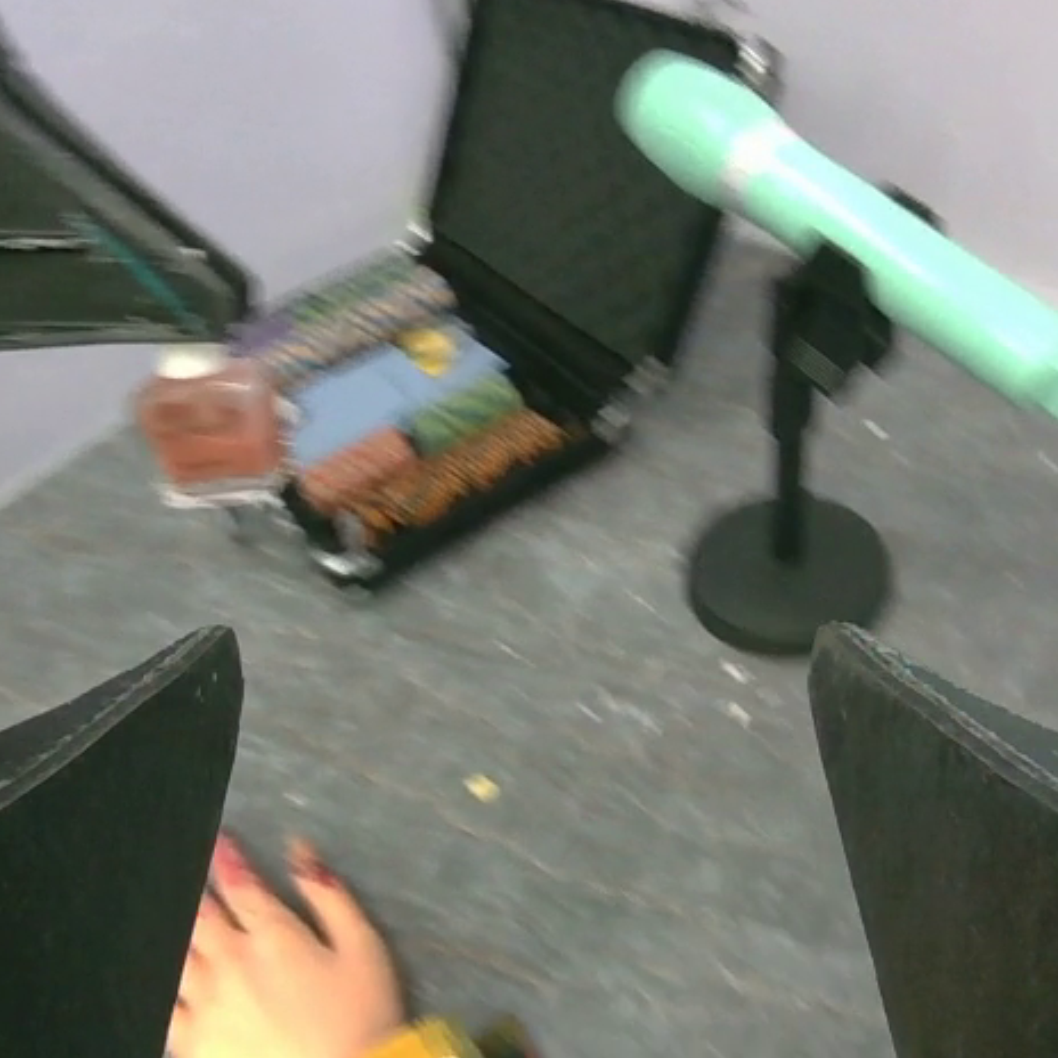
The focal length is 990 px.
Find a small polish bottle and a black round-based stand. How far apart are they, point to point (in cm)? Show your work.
Small polish bottle: at (210, 402), depth ~ 25.1 cm
Black round-based stand: at (767, 598), depth ~ 50.9 cm
Difference in the image plane ~ 21.3 cm
Depth difference = 50.9 - 25.1 = 25.8 cm
Straight-line distance = sqrt(difference in the image plane**2 + depth difference**2) = sqrt(21.3**2 + 25.8**2) = 33.5 cm
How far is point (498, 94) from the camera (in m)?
0.71
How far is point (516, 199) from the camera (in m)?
0.71
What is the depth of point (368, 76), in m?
0.87
